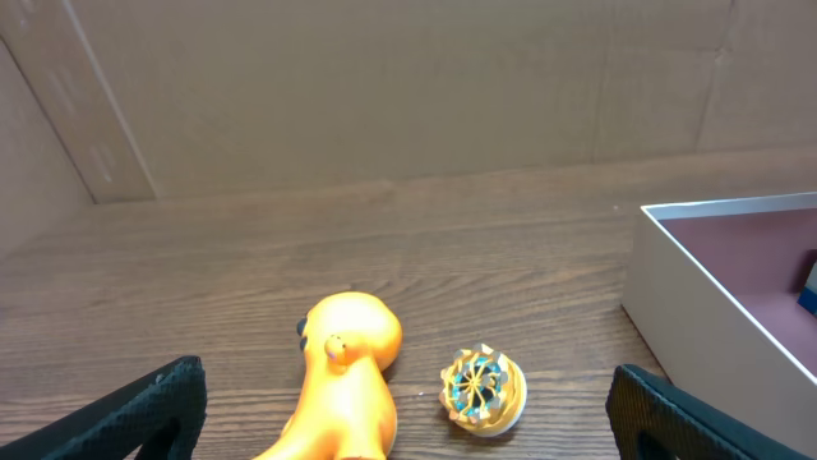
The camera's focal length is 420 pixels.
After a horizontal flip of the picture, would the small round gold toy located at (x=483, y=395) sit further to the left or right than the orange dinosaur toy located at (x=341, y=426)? left
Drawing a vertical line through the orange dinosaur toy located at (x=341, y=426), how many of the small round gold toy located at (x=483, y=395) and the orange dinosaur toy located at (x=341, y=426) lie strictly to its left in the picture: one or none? none
